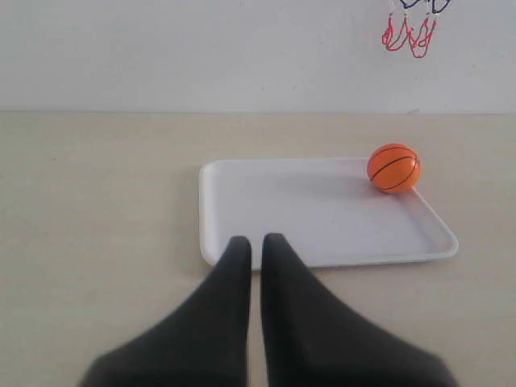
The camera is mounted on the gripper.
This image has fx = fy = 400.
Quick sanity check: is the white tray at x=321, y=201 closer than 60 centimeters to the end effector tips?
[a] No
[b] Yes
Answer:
b
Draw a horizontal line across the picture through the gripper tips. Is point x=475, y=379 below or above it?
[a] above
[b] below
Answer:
b
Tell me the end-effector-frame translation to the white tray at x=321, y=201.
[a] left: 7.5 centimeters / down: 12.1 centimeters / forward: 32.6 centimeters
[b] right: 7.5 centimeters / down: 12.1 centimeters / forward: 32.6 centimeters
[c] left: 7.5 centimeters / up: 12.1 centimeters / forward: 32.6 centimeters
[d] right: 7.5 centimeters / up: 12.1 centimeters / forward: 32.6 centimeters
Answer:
b
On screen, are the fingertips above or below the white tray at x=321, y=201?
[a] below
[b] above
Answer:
a
